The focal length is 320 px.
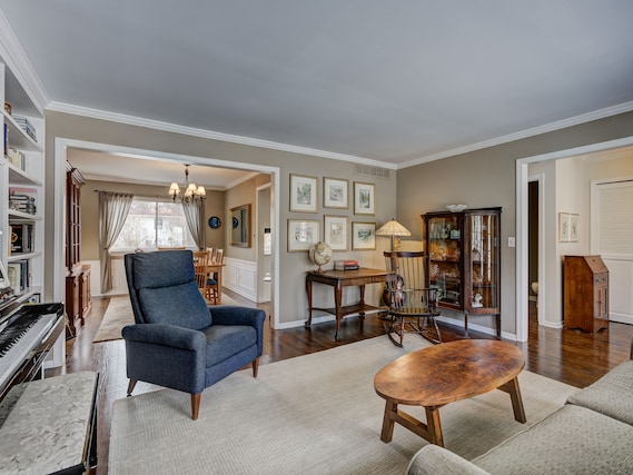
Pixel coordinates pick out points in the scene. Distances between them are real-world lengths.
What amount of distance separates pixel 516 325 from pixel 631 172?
2808 mm

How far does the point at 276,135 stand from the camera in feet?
12.6

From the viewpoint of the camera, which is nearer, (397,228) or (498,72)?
(498,72)

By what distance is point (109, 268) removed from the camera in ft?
20.9

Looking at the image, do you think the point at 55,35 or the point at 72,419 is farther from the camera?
the point at 55,35

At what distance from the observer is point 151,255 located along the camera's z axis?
264cm

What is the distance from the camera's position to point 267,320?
4645mm

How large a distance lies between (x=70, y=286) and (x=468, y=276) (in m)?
4.95

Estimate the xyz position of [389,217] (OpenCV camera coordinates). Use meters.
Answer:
(1.19, -0.33, 5.37)

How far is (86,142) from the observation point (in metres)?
3.01

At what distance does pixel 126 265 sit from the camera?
2.50m

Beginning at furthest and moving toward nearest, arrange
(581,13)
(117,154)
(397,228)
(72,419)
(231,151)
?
(397,228)
(231,151)
(117,154)
(581,13)
(72,419)

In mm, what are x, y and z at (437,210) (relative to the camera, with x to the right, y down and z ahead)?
(1741, -386, 4753)

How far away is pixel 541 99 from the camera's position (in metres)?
2.95

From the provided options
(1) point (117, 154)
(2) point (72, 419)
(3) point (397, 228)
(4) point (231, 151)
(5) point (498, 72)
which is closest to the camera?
(2) point (72, 419)

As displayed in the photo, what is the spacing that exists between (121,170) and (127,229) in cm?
150

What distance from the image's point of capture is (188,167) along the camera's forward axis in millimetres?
5487

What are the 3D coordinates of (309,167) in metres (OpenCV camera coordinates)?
(-0.10, -0.98, 4.55)

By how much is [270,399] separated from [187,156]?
2.65 m

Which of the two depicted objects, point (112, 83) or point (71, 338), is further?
point (71, 338)

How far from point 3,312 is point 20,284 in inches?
50.8

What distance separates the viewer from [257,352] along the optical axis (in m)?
2.66

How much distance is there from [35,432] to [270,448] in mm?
1156
